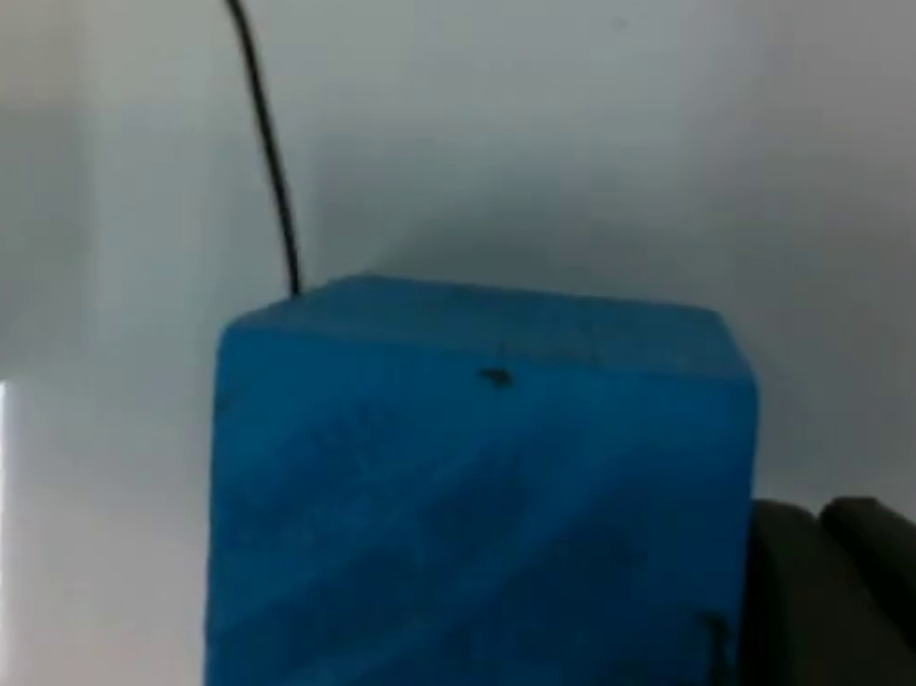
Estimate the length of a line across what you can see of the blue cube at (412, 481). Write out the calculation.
Physical span: about 4.7 cm
Edges: (212, 481), (752, 481)
Apparent span = 752 - 212 = 540 px
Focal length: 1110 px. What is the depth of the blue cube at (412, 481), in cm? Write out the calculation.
Depth = focal length * physical span / apparent span = 1110 * 4.7 / 540 = 9.7 cm
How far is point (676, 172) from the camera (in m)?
0.140
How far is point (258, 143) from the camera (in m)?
0.152
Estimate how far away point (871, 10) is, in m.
0.134
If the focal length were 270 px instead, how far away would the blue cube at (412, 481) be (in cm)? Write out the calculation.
Depth = focal length * physical span / apparent span = 270 * 4.7 / 540 = 2.4 cm
